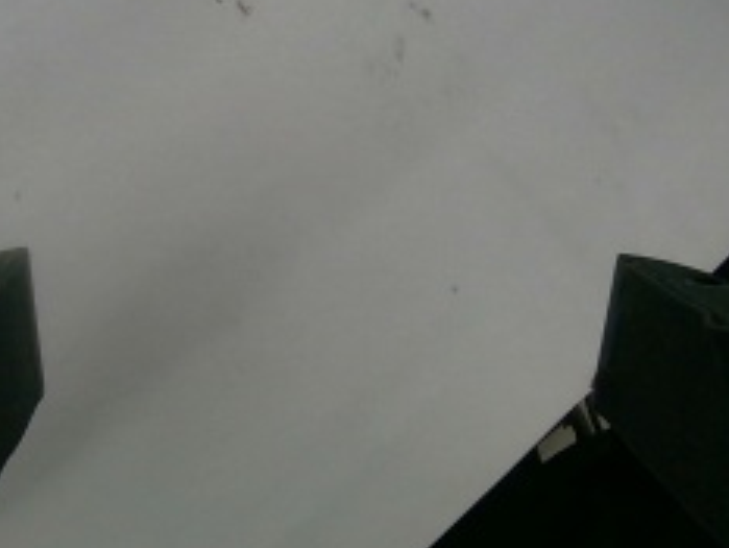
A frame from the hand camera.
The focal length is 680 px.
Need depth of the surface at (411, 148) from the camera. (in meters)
approx. 0.197 meters
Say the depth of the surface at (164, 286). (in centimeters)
approx. 17.6 centimeters
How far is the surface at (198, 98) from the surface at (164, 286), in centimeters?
approx. 5.1 centimeters
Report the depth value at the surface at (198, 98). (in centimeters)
approx. 17.5 centimeters
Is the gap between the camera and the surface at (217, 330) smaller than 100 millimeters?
no
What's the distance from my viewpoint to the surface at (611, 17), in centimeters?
approx. 21.7 centimeters
